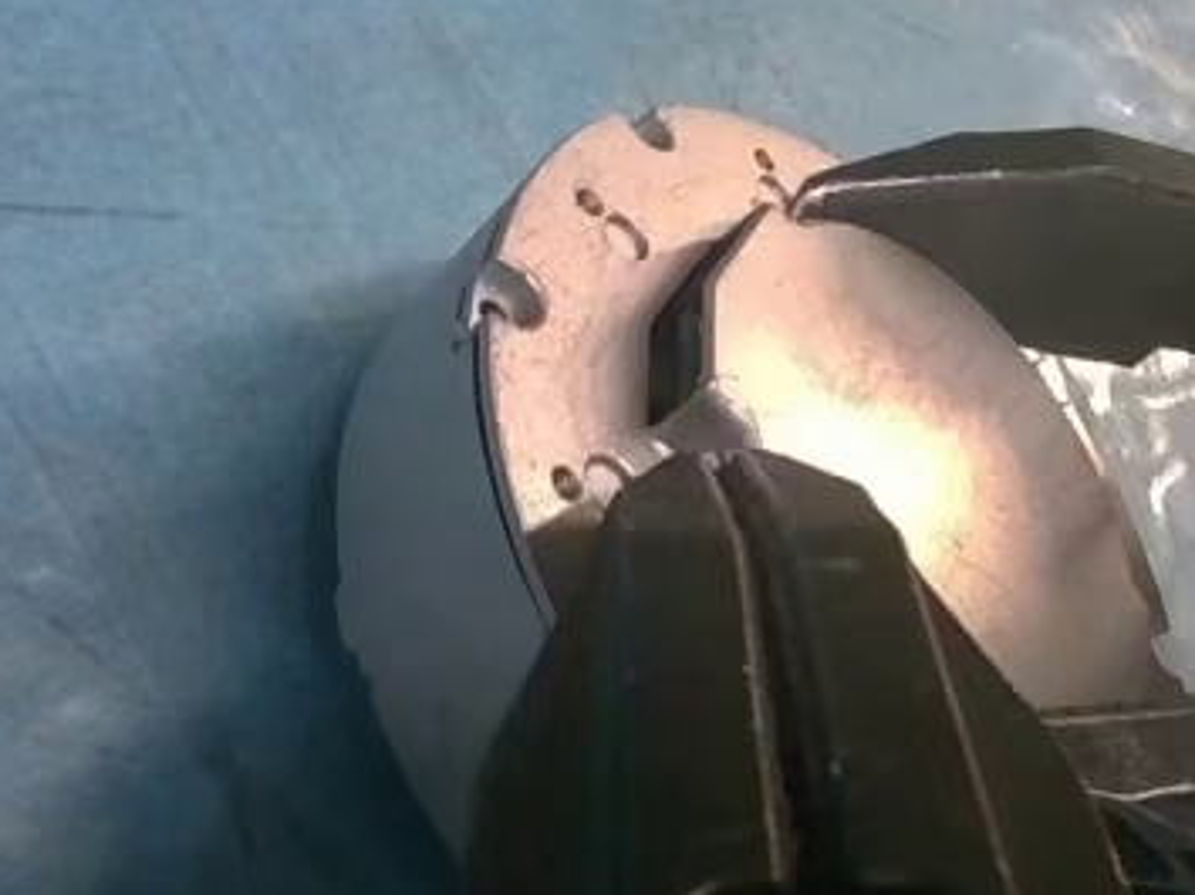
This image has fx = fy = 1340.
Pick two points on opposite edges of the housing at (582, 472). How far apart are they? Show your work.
Actual size ≈ 7.4 cm
Edges: (335, 526), (1041, 375)
Size in pixels = sqrt((1041 - 335)^2 + (526 - 375)^2) = 722 px
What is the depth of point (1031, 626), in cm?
11.6
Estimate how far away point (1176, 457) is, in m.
0.269
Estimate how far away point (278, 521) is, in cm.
12.6
